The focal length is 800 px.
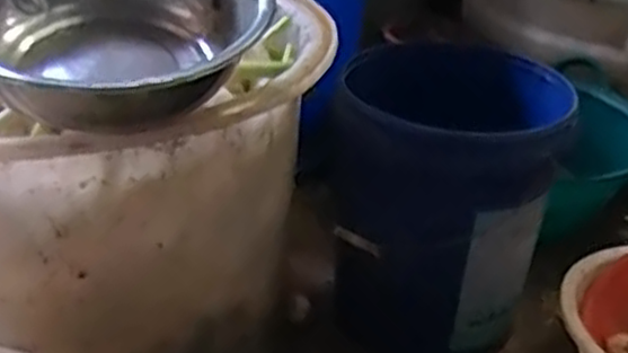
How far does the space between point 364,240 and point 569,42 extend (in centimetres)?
81.6

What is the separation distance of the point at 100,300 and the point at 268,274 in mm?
218

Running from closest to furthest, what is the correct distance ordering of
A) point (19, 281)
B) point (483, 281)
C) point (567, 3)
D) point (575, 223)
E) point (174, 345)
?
point (19, 281) < point (174, 345) < point (483, 281) < point (575, 223) < point (567, 3)

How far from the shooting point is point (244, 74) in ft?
3.033

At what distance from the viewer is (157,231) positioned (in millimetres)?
825

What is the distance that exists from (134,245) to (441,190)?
13.80 inches

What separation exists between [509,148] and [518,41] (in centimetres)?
83.2

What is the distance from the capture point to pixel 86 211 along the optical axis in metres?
0.775

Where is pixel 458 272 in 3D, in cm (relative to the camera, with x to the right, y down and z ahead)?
(18.0, 12.0, 99.5)

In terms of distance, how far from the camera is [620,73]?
1.562 meters

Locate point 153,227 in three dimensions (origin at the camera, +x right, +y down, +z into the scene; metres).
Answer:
(-0.163, 0.052, 0.819)

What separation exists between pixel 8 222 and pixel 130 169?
128mm

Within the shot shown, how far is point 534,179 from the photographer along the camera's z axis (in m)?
0.949

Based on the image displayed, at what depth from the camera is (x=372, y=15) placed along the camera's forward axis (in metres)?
2.017

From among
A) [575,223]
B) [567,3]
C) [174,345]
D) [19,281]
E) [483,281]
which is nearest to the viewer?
[19,281]

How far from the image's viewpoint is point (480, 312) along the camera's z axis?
104.8 cm

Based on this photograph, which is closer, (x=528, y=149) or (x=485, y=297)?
(x=528, y=149)

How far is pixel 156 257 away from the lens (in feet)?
2.760

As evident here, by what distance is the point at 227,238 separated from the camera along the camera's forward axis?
2.897 feet

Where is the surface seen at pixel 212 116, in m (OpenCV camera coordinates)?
(-0.095, -0.056, 0.749)

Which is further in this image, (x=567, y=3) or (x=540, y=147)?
(x=567, y=3)

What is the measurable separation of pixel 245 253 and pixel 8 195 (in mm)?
271
